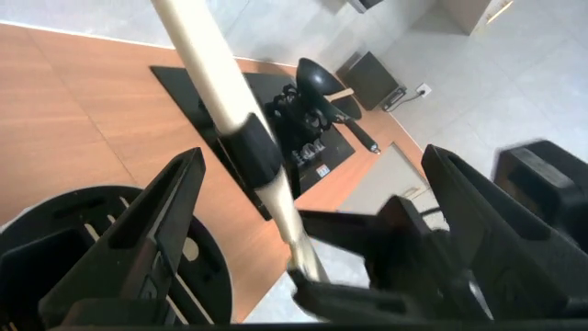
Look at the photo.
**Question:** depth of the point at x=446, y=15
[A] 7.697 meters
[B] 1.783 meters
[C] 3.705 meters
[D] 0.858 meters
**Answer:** B

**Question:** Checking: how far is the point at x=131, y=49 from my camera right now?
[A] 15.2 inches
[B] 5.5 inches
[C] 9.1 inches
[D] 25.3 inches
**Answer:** D

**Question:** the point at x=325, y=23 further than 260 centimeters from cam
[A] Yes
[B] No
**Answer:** B

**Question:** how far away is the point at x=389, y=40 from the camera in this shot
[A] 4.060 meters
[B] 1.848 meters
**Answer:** B

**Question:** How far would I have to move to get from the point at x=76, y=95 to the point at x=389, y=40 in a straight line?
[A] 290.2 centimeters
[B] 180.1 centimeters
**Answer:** B

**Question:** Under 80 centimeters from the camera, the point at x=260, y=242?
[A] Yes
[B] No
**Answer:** A

